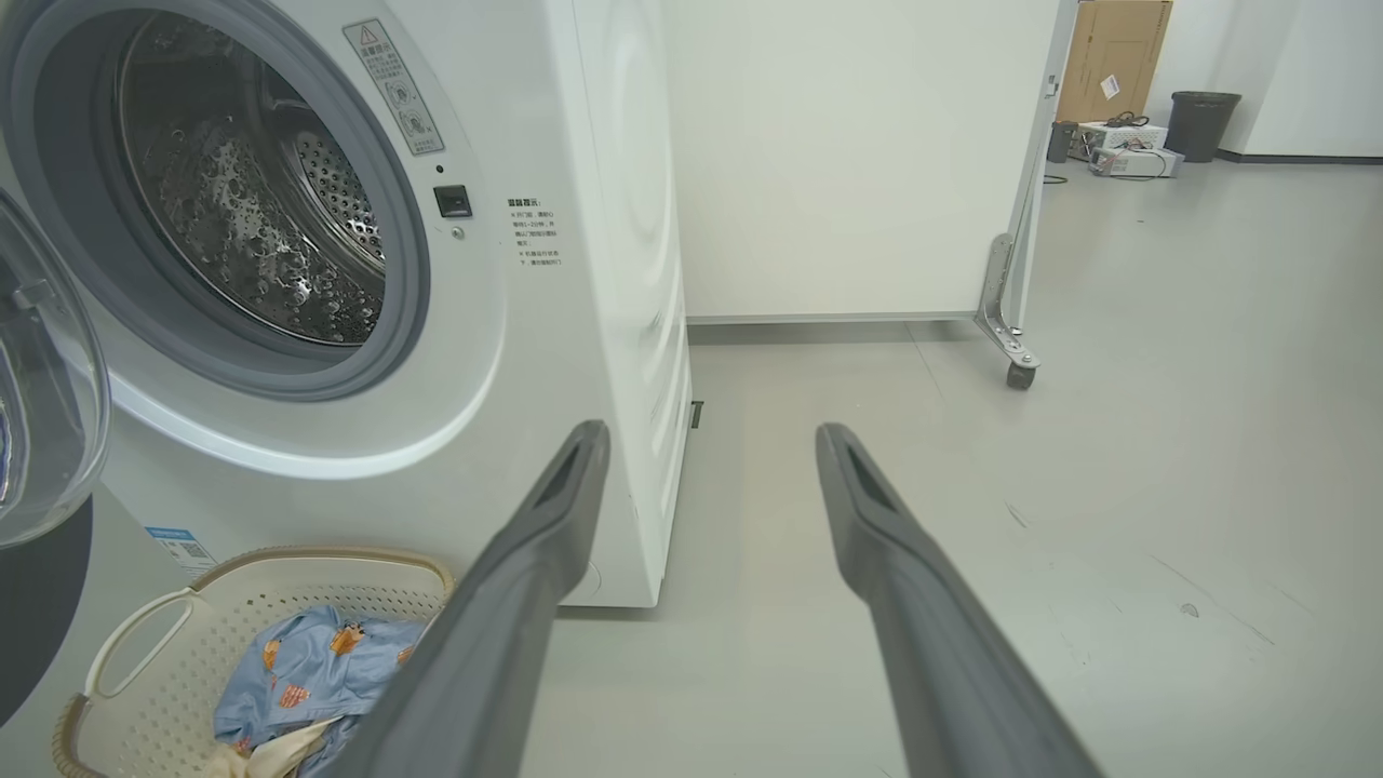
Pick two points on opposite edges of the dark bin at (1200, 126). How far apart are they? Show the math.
Actual size ≈ 22.0 cm
Edge pixels: (1169, 122), (1225, 130)
Size in pixels = √((1225 − 1169)² + (130 − 122)²) = 57 px
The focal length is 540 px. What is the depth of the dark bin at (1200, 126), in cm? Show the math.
Distance from the camera = focal length × actual size ÷ size in pixels = 540 × 22.0 ÷ 57 = 208.4 cm
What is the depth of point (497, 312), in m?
0.383
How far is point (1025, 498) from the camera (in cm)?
69.1
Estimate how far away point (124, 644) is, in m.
0.426
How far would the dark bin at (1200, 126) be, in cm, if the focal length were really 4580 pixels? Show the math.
Distance from the camera = focal length × actual size ÷ size in pixels = 4580 × 22.0 ÷ 57 = 1767.7 cm
